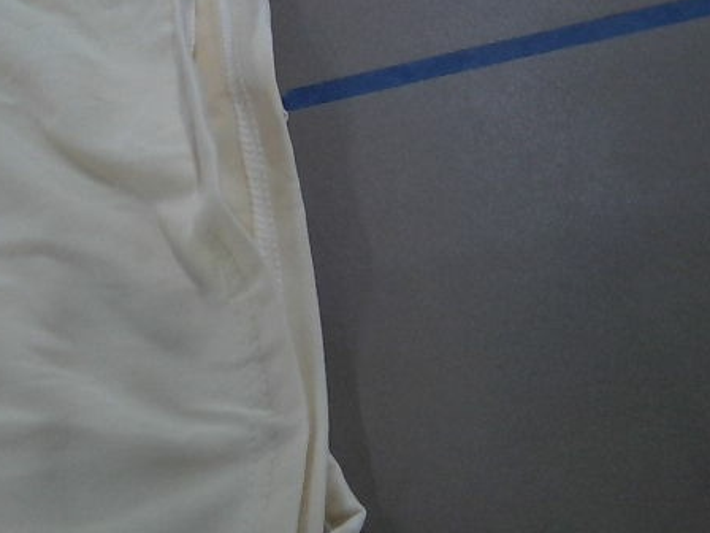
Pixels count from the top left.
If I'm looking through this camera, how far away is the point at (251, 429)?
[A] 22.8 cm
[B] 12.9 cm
A
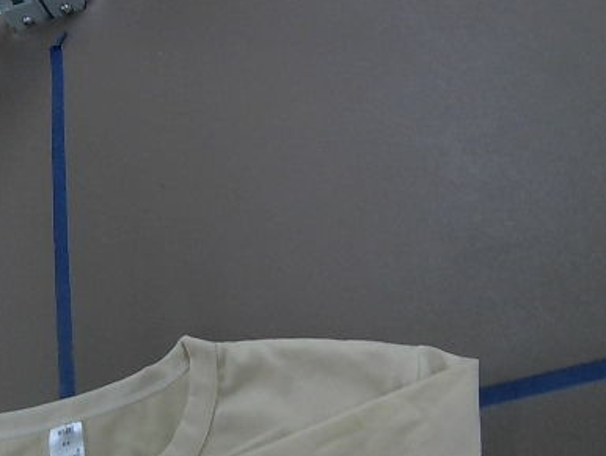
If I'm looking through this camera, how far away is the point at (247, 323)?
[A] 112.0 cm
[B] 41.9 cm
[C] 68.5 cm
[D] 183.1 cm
B
